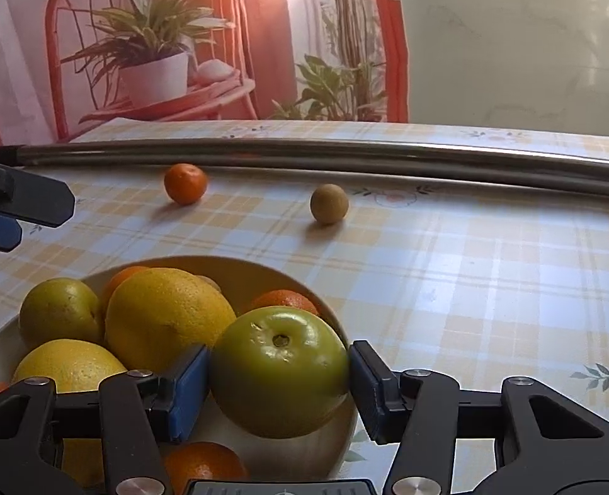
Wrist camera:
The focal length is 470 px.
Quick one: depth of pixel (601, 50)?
1096 mm
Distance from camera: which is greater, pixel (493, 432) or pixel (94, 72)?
pixel (94, 72)
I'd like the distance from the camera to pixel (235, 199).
385 mm
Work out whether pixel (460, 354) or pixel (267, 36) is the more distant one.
pixel (267, 36)
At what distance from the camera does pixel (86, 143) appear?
507 mm
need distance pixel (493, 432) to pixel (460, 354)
133 mm
